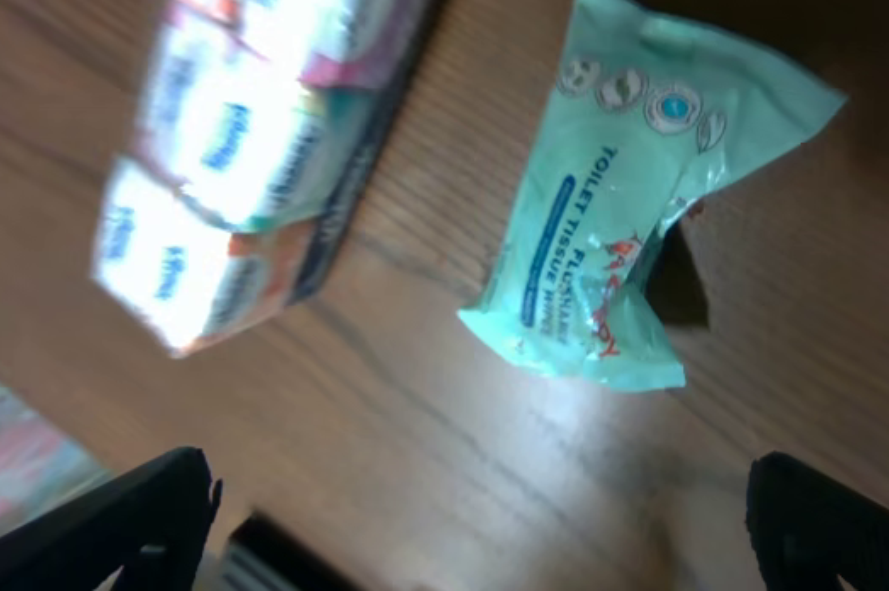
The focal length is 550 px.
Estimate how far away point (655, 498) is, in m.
0.229
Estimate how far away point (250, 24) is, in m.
0.158
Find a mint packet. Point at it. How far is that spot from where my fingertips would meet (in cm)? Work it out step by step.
Where the fingertips would meet: pixel (472, 481), depth ≈ 9.5 cm
Mint packet: pixel (684, 106), depth ≈ 14.5 cm
Forward = object depth − fingertip depth = 14.5 − 9.5 = 5.0 cm
Right of the fingertips ≈ 5.5 cm
Down from the fingertips ≈ -8.1 cm
Straight-line distance = √(forward² + right² + down²) = √(5.0² + 5.5² + (-8.1)²) = 11.0 cm
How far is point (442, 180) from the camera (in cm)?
22.2
